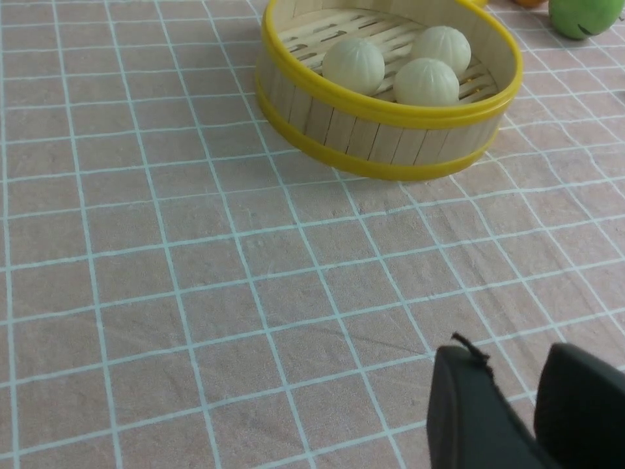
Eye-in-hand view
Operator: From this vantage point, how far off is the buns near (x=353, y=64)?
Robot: That's 47.5 cm.
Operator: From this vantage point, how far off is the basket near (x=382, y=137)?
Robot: That's 45.6 cm.
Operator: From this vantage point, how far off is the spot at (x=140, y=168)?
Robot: That's 44.6 cm.
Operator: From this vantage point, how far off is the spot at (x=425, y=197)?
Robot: That's 48.7 cm.
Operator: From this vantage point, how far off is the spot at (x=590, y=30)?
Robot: That's 67.7 cm.
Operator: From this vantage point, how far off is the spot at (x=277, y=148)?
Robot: That's 49.3 cm.
